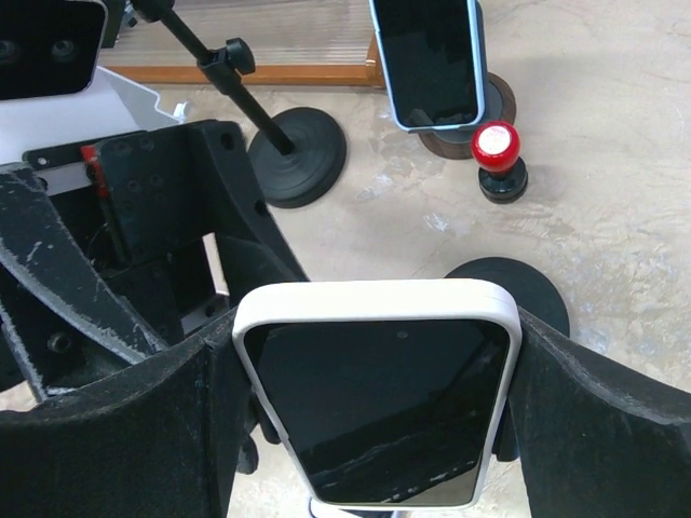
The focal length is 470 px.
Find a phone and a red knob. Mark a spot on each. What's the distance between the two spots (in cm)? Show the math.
Phone: pixel (377, 358), depth ≈ 12.0 cm
Red knob: pixel (495, 142), depth ≈ 34.4 cm
Difference in the image plane ≈ 14.1 cm
Depth difference = 34.4 − 12.0 = 22.4 cm
Straight-line distance = √(difference in the image plane² + depth difference²) = √(14.1² + 22.4²) = 26.5 cm
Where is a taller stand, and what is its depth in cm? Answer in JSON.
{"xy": [297, 148], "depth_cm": 47.3}
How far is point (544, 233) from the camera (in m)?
0.39
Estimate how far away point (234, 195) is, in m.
0.20
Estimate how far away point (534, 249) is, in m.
0.39
